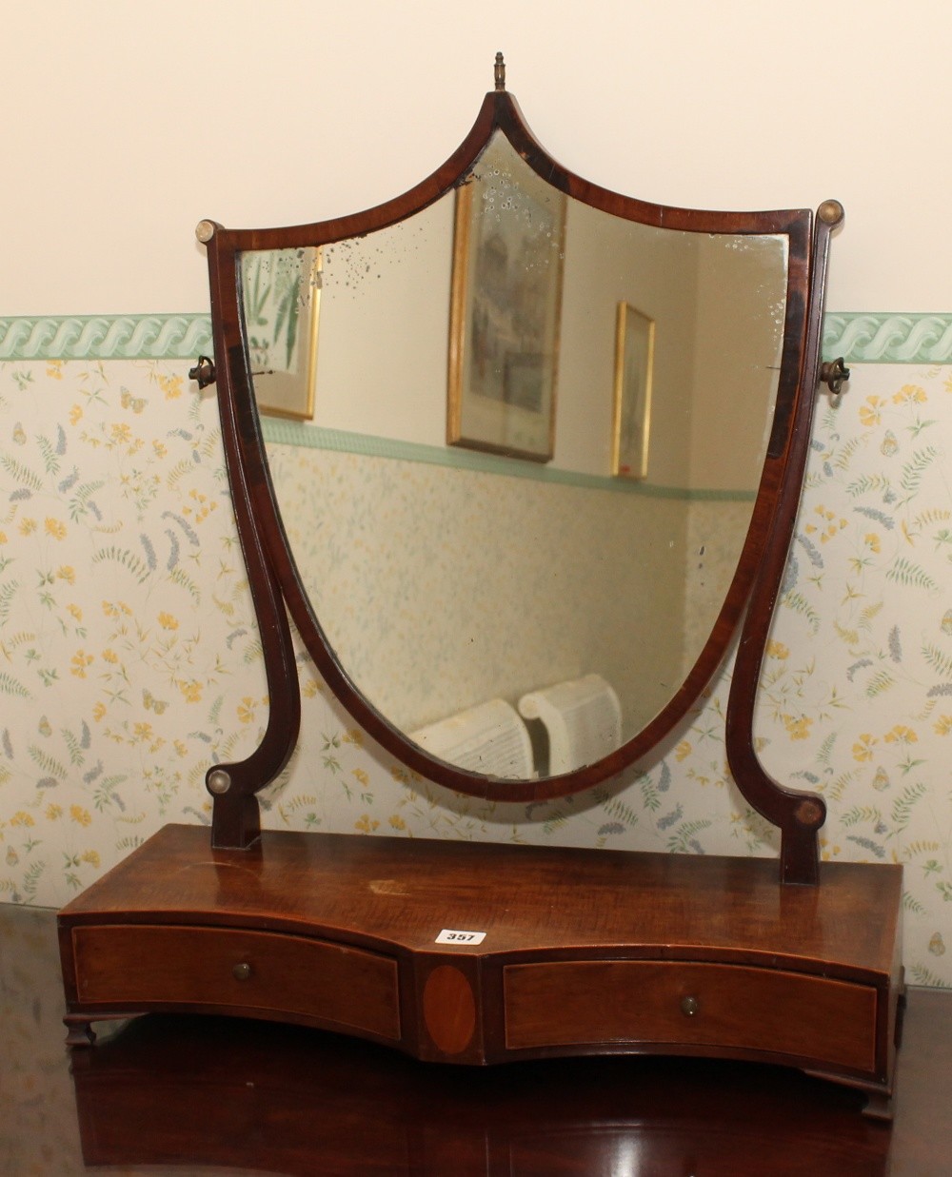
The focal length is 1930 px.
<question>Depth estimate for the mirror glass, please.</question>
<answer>118.5 cm</answer>
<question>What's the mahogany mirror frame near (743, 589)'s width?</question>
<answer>35.3 cm</answer>
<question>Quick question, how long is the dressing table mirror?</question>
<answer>61.3 cm</answer>
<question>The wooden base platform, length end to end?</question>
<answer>49.4 cm</answer>
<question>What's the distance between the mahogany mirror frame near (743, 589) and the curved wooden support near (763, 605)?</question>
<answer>1.6 cm</answer>
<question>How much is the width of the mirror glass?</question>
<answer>35.7 cm</answer>
